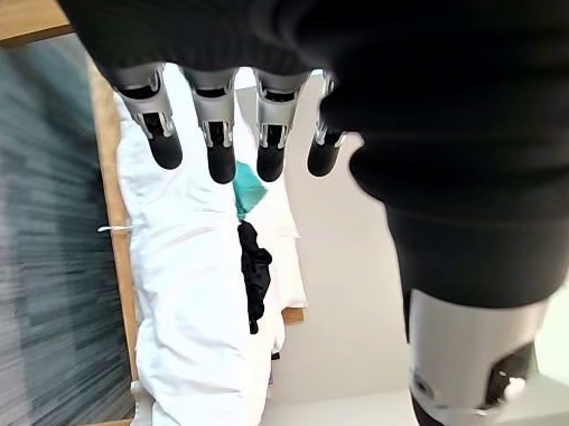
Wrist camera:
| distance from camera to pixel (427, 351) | 8.8 centimetres |
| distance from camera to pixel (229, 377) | 78.1 centimetres |
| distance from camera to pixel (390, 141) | 6.7 centimetres |
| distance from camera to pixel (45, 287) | 97.5 centimetres |
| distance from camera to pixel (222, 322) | 82.2 centimetres |
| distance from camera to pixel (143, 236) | 86.7 centimetres |
